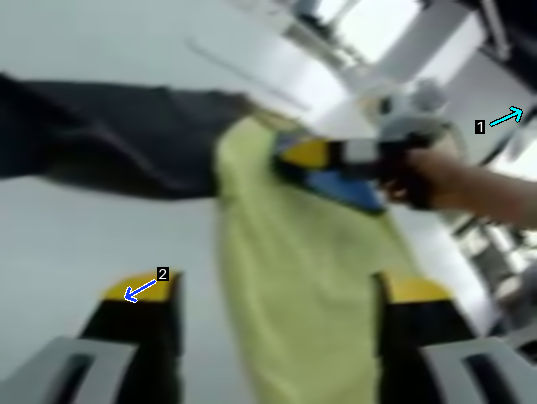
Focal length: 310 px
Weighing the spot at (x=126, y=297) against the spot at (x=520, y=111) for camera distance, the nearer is the spot at (x=126, y=297).
